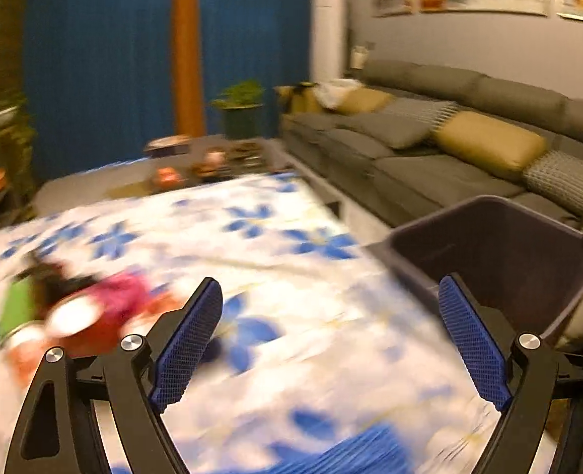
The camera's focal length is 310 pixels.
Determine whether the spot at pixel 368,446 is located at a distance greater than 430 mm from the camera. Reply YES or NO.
NO
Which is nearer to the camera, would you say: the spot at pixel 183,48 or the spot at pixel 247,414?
spot at pixel 247,414
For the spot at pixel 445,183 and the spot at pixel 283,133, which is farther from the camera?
spot at pixel 283,133
